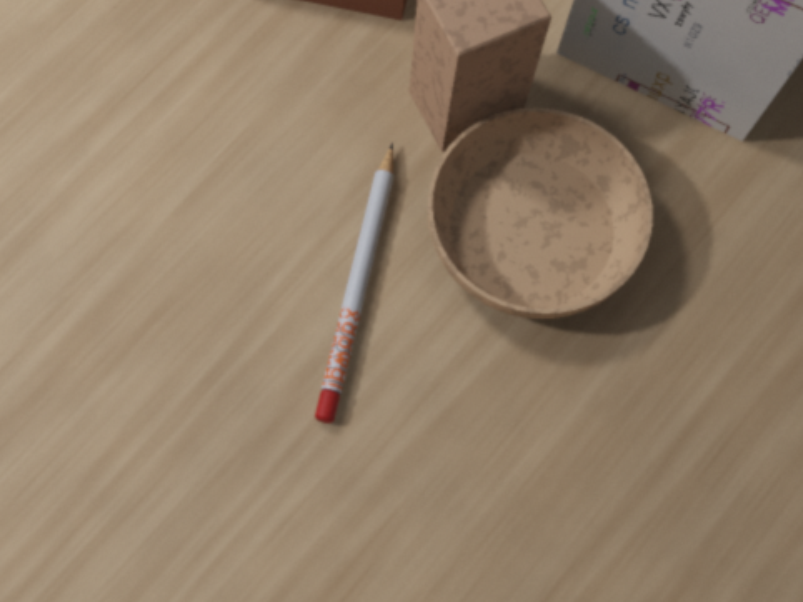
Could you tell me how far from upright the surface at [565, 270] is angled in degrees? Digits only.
90

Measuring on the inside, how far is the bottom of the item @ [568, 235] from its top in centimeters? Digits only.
1.9

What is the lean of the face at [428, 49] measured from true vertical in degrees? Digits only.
0

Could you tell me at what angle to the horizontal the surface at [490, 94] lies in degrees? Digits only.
90

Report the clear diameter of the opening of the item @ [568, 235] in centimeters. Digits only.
8.1

